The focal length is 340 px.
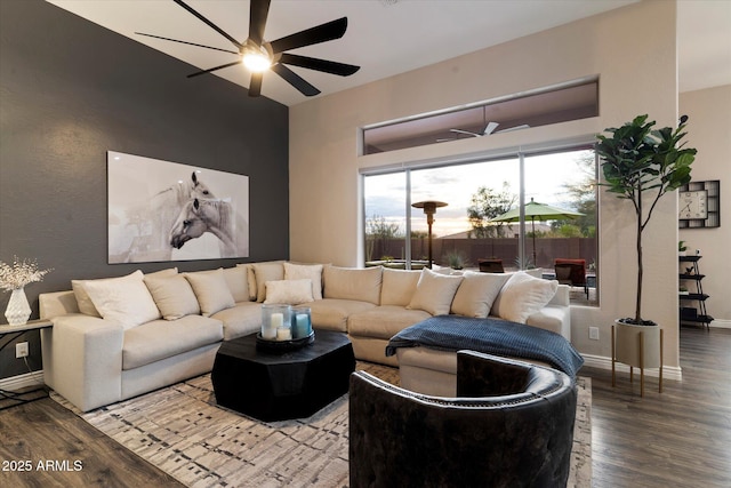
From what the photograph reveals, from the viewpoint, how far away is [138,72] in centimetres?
372

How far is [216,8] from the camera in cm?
326

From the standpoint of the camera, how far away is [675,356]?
310 centimetres

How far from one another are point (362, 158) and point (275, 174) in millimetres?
1460

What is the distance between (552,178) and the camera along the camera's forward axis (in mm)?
3850

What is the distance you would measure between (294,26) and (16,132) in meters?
2.67

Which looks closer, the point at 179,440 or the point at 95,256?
the point at 179,440

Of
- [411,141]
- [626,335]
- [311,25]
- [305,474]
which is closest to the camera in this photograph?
[305,474]

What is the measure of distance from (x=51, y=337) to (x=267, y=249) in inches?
109

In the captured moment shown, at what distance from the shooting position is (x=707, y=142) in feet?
16.4

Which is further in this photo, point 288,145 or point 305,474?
point 288,145

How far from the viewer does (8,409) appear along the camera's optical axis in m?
2.51

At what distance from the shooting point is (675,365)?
3094 mm

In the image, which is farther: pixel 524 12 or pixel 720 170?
pixel 720 170

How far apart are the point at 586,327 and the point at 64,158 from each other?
5318 mm

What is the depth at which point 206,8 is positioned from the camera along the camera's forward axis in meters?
3.26

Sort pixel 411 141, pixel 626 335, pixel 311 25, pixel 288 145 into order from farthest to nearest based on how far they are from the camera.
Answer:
pixel 288 145 > pixel 411 141 > pixel 311 25 > pixel 626 335

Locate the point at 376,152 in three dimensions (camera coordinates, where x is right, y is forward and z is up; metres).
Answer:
(0.16, 5.05, 1.36)

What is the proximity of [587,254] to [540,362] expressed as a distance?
6.63ft

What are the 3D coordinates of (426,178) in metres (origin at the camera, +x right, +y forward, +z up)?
(0.85, 4.76, 0.91)

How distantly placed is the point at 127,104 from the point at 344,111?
8.91 ft

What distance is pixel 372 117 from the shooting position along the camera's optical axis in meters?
4.86

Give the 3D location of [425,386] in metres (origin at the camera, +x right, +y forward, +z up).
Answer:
(0.47, 2.64, -1.11)
